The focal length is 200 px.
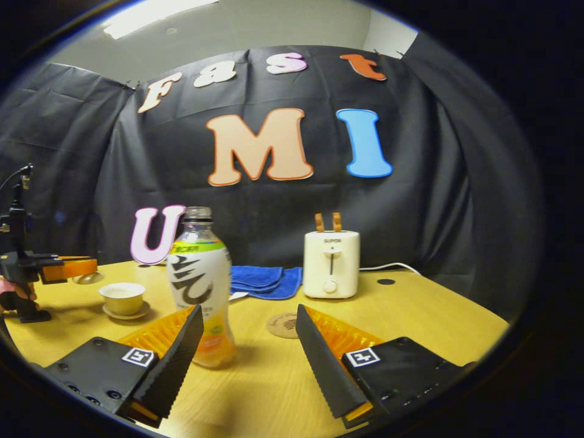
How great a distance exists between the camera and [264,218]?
686 mm

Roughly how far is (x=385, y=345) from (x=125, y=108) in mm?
1472

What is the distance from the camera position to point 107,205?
651mm

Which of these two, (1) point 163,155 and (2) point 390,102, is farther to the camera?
(1) point 163,155

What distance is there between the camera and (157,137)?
70.5cm

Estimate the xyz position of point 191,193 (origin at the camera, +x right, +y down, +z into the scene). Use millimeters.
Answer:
(-399, -120, 708)

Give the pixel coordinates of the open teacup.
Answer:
[122,297]

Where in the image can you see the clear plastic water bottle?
(200, 286)

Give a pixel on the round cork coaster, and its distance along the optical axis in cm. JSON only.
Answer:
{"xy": [283, 324], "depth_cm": 29.6}

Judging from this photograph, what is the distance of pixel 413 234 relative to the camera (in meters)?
0.60

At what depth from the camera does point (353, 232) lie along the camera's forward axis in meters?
0.40

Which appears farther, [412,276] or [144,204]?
[144,204]

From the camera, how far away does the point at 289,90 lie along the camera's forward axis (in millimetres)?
629

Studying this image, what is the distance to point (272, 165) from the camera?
647mm

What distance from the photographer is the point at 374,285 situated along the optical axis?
493mm

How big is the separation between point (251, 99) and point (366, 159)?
0.52 meters

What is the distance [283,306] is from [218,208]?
48.9cm

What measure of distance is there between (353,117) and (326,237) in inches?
21.11

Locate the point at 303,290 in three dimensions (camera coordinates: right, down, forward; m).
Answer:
(0.034, 0.190, 0.434)
